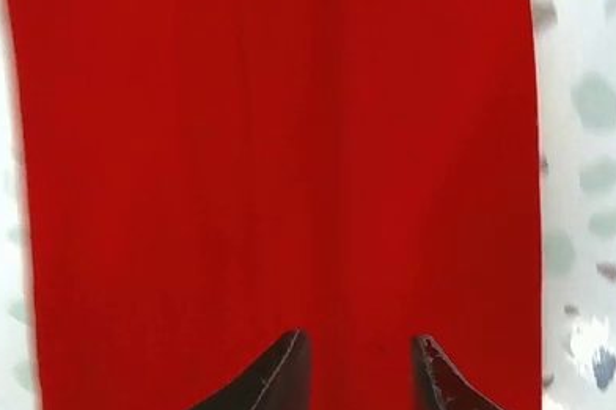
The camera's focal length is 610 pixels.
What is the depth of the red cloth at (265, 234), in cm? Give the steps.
Real size ≈ 20.6 cm
Edges: (32, 246), (537, 222)
Size in pixels = √((537 - 32)² + (246 - 222)²) = 506 px
Distance from the camera = focal length · real size / size in pixels = 610 · 20.6 / 506 = 24.8 cm
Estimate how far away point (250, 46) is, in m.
0.232
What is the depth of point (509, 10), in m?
0.216
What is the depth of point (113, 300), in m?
0.250
